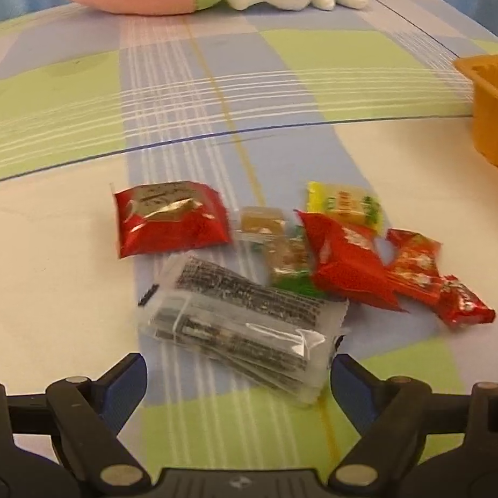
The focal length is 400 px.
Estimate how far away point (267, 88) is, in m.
0.304
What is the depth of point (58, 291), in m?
0.196
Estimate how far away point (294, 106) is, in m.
0.289
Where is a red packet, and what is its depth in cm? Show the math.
Location: (182, 215)
Edge pixels: (166, 182), (175, 249)
Span in the image = sqrt((175 - 166)**2 + (249 - 182)**2) = 68 px
Actual span ~ 3.4 cm
Distance = focal length * actual span / span in the image = 400 * 3.4 / 68 = 20.0 cm
